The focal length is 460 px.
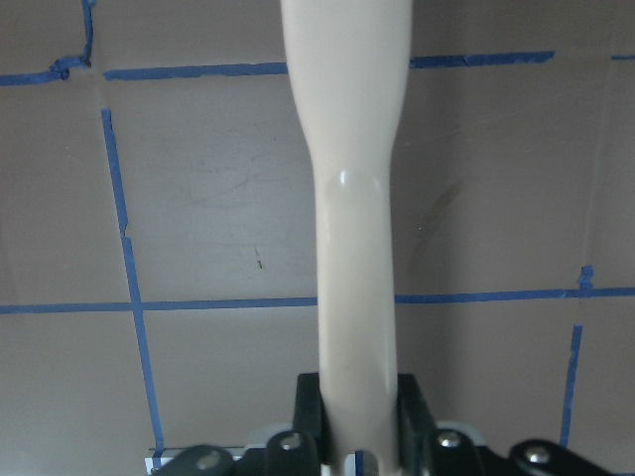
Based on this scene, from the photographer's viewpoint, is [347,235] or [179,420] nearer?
[347,235]

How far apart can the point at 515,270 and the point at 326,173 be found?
40.5 cm

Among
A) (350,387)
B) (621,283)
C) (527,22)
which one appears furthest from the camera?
(621,283)

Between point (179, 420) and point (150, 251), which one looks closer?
point (150, 251)

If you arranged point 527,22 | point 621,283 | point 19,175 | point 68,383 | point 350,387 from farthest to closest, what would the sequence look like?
point 68,383, point 621,283, point 19,175, point 527,22, point 350,387

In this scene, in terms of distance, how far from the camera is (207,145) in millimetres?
447

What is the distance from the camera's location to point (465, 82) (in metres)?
0.426

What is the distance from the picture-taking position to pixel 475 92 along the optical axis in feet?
1.407

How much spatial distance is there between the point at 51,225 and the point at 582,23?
54.2 centimetres

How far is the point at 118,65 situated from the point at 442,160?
1.029 feet

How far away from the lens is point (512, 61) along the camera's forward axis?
41.9cm

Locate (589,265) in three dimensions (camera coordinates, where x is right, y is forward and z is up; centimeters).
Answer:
(27.4, 48.1, -2.7)

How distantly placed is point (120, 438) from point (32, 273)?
225mm

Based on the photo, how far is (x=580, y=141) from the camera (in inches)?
17.36

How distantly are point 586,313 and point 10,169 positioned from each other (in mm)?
610

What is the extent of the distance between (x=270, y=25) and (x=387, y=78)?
320mm

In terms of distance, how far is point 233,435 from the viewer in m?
0.554

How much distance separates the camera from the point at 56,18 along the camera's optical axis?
1.346 feet

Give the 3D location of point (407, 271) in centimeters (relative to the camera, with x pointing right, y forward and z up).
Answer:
(8.6, 48.8, -3.3)

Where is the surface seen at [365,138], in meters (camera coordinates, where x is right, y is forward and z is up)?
(0.012, 0.134, 0.029)

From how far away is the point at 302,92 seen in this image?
0.452ft

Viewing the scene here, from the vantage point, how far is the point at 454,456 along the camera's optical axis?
0.097 m

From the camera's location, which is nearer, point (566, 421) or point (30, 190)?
point (30, 190)
